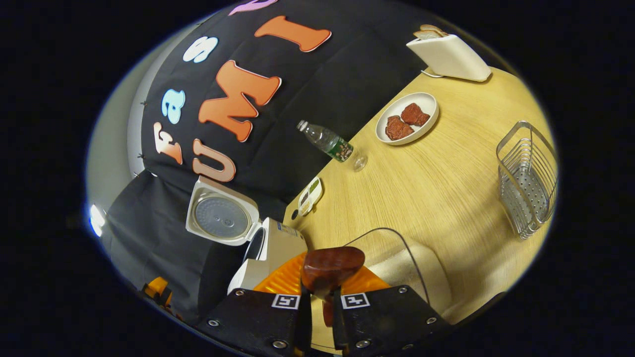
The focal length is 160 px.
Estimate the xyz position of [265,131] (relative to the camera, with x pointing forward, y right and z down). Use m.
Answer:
(0.638, -0.237, -0.250)

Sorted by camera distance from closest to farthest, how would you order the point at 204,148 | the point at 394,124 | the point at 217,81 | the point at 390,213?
the point at 390,213 < the point at 394,124 < the point at 217,81 < the point at 204,148

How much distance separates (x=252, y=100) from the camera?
534 millimetres

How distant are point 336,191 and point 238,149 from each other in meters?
0.526

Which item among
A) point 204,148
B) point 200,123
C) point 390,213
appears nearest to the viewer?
point 390,213

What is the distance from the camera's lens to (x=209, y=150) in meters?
0.683

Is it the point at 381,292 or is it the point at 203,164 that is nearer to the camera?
the point at 381,292

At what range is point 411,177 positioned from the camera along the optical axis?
0.922 feet

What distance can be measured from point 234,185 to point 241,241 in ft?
1.546

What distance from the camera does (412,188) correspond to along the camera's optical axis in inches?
10.48

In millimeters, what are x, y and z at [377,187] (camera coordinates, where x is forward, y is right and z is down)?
(360, 140, 15)

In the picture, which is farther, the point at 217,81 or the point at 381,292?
the point at 217,81

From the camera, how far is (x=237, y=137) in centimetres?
64.7

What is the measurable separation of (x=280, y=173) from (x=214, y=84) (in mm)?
613

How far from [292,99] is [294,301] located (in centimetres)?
65.7

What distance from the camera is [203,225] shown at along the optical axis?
41.3 cm

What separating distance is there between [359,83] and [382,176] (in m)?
0.426

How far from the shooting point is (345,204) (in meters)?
0.441

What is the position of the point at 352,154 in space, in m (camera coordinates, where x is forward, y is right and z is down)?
(0.429, 0.095, -0.086)

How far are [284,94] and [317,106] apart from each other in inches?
5.77

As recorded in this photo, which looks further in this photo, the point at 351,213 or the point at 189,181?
the point at 189,181

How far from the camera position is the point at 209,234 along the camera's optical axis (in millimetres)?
436

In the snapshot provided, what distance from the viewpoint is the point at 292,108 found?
0.570 meters
